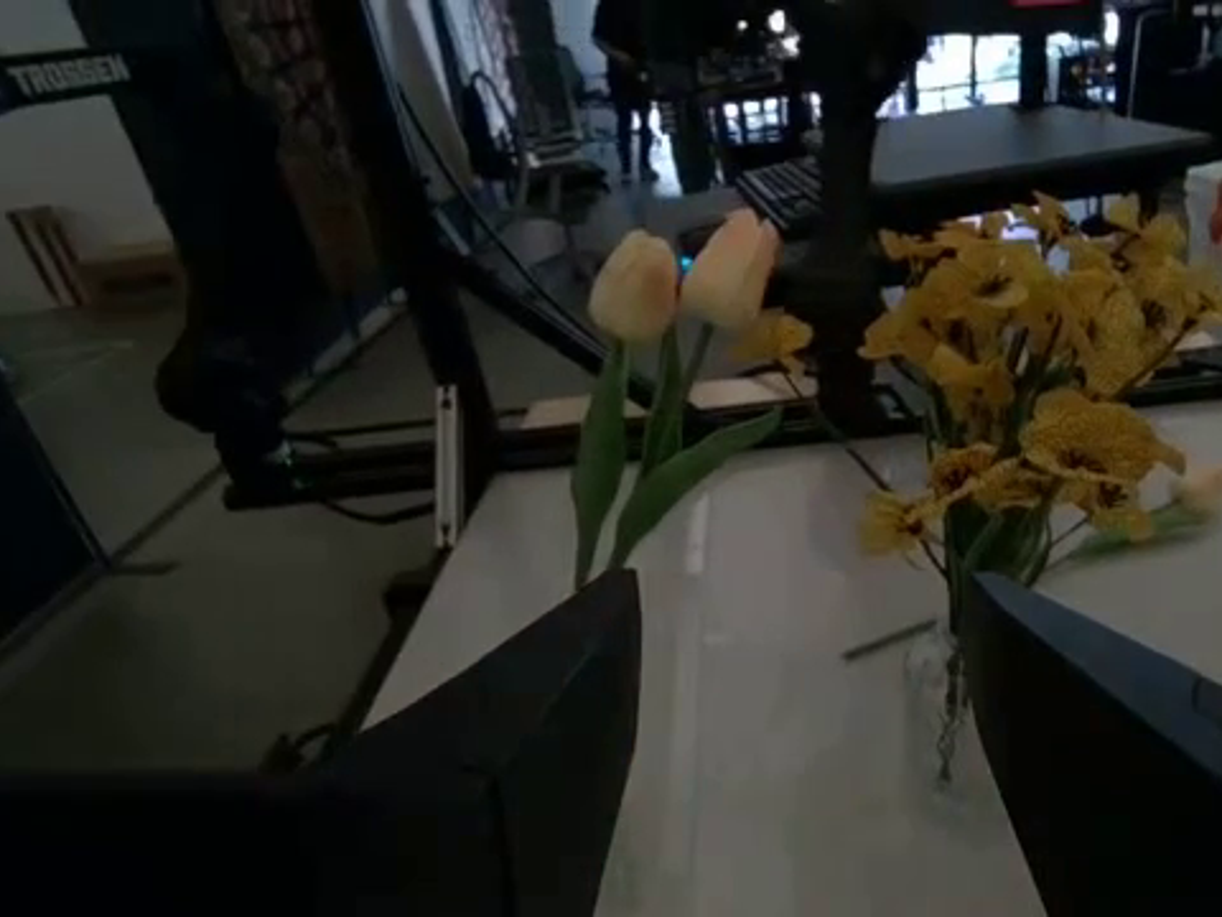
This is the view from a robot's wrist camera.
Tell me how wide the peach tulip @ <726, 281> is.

2.7 cm

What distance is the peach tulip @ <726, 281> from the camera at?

30.7 cm

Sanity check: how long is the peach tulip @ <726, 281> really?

4.5 cm

